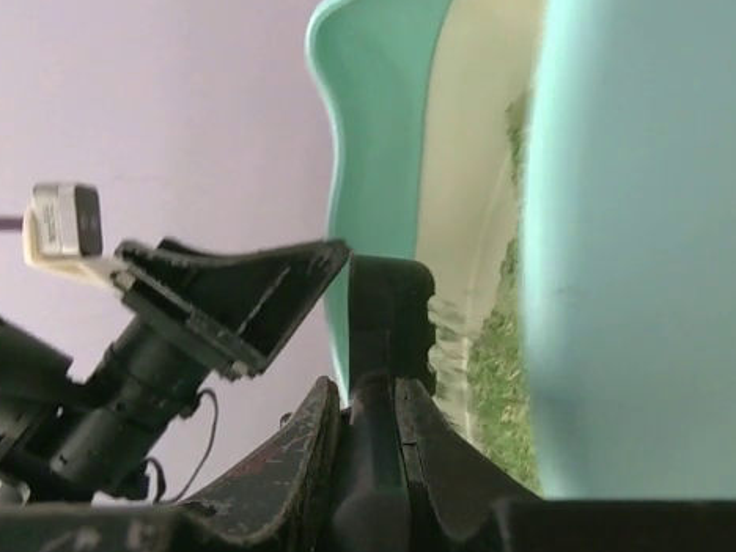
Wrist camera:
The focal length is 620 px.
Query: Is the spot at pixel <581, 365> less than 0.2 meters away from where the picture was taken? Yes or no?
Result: Yes.
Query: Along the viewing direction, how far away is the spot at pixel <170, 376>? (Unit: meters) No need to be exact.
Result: 0.35 meters.
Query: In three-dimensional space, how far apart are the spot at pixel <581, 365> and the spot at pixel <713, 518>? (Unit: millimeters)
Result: 103 millimeters.
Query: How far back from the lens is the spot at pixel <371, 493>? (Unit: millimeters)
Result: 85 millimeters.
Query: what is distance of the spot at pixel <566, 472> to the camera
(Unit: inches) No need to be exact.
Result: 5 inches.
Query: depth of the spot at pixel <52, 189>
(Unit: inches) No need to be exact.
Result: 13 inches.
